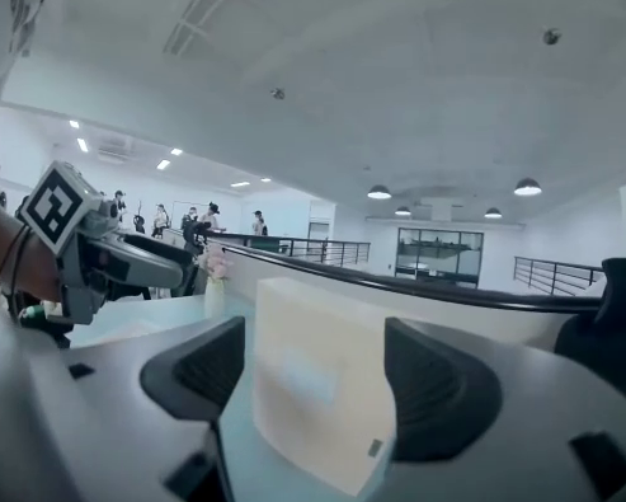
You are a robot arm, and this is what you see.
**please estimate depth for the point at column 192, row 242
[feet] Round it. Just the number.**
4

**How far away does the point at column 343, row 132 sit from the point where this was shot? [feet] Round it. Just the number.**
12

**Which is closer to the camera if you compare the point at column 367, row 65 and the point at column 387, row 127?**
point at column 367, row 65

